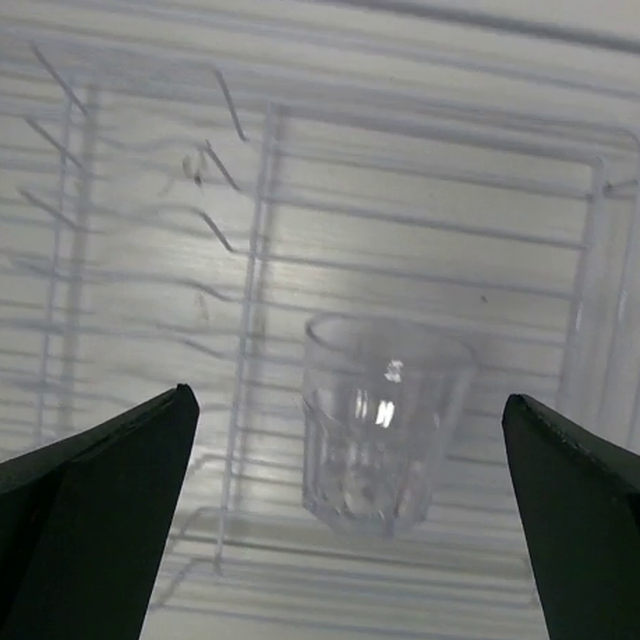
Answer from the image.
From the hand's current position, the dish rack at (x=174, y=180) is to the left.
Only counting the approach direction, the dish rack is forward of the fingertip plane by 7.5 inches.
